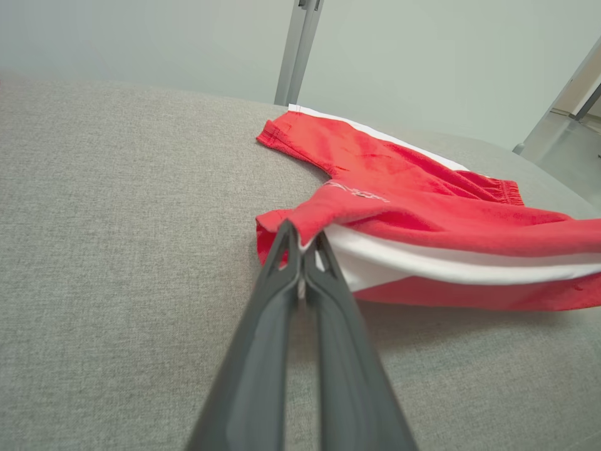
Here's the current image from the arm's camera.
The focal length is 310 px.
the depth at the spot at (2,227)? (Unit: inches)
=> About 6.6 in.
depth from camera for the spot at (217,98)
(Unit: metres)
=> About 0.396 m.
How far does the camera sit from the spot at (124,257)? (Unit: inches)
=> About 7.0 in.
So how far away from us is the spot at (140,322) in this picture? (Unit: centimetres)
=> About 15.8 cm.
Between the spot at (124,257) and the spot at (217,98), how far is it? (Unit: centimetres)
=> About 28.8 cm.
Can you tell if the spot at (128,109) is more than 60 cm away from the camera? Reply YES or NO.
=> NO.
